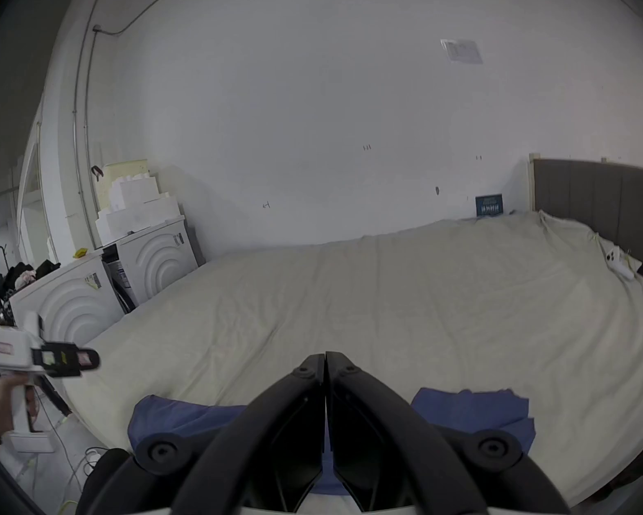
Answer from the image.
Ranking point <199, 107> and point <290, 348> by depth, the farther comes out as point <199, 107>.
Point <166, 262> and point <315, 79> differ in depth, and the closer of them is point <315, 79>.
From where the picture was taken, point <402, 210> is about 120.4 cm away.
